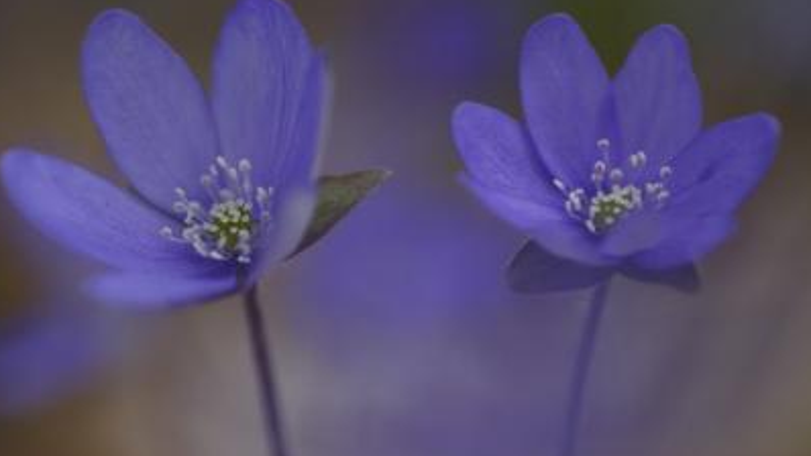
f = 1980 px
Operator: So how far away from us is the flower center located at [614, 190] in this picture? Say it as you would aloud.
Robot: fifteen centimetres
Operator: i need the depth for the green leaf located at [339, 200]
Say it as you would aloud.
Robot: fourteen centimetres
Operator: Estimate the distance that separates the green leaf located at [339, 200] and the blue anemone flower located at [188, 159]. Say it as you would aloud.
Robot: two centimetres
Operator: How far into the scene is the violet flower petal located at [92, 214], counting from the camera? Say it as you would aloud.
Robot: fifteen centimetres
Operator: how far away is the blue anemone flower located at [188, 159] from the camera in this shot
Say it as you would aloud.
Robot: sixteen centimetres
